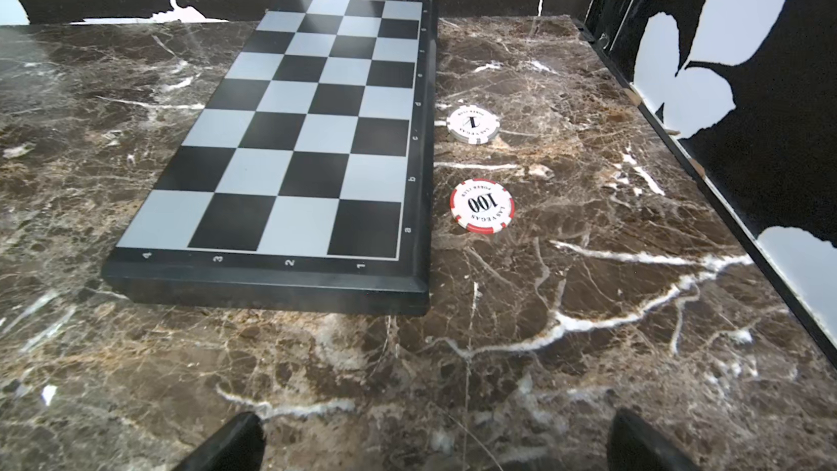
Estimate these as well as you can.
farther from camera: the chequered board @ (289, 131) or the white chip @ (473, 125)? the white chip
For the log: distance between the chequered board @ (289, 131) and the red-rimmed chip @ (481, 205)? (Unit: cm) 12.1 centimeters
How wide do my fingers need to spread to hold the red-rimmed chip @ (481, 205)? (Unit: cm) 4.0 centimeters
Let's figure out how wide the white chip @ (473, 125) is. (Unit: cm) 3.7 centimeters
